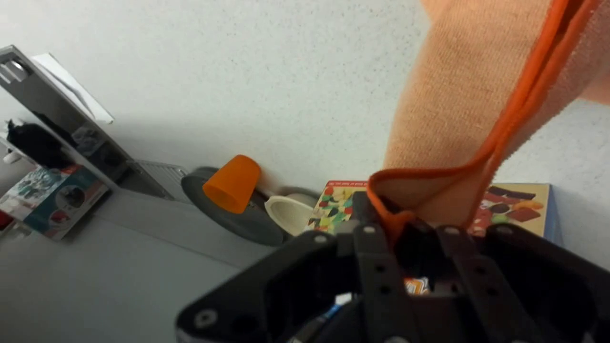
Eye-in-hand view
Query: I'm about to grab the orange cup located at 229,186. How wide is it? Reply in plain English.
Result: Approximately 6.6 cm.
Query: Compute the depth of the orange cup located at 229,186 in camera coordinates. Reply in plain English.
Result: Estimated at 54.9 cm.
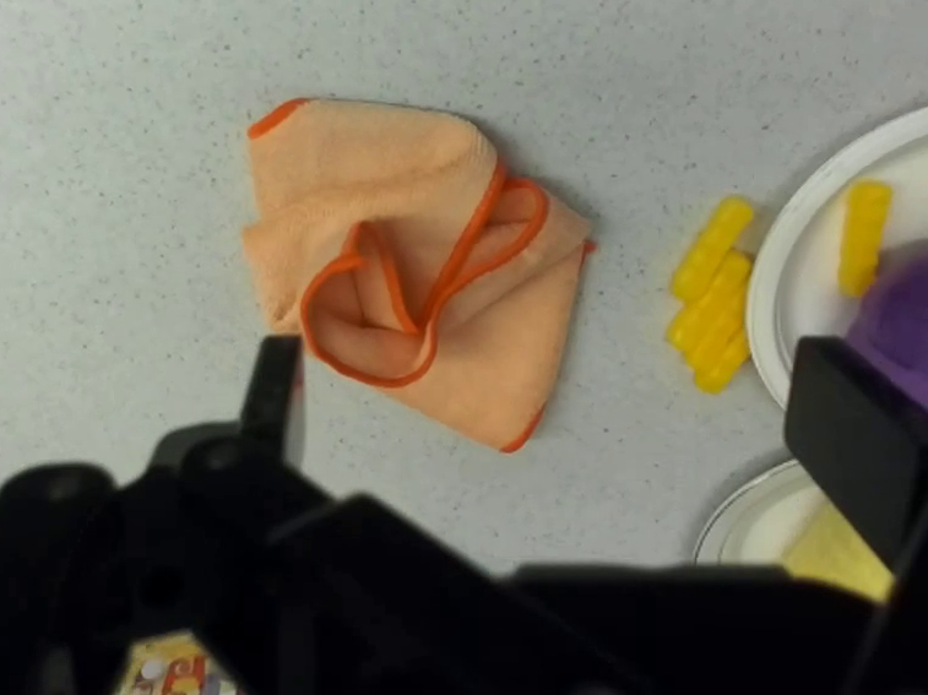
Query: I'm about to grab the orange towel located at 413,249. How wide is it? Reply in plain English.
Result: Approximately 16.4 cm.
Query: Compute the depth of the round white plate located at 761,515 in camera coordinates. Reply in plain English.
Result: Estimated at 46.9 cm.
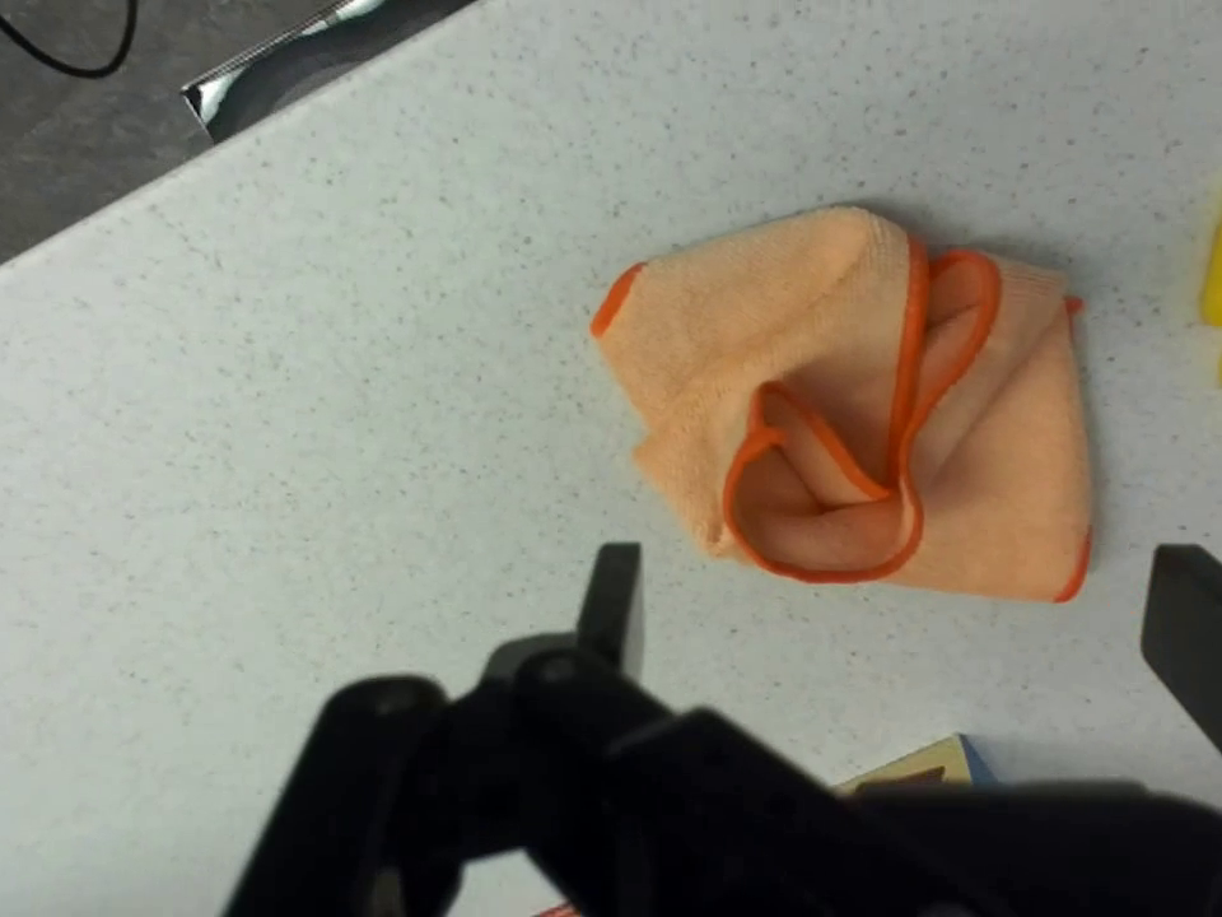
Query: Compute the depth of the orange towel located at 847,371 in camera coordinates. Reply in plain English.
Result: Estimated at 30.4 cm.
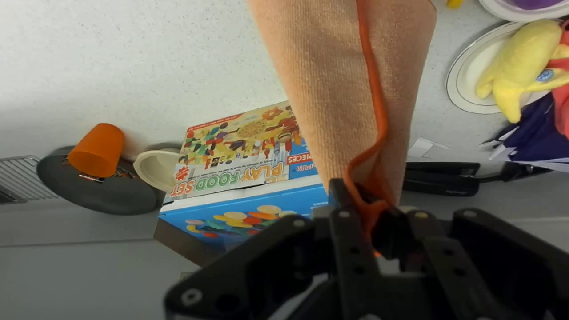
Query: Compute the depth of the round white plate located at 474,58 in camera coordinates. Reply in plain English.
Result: Estimated at 43.5 cm.
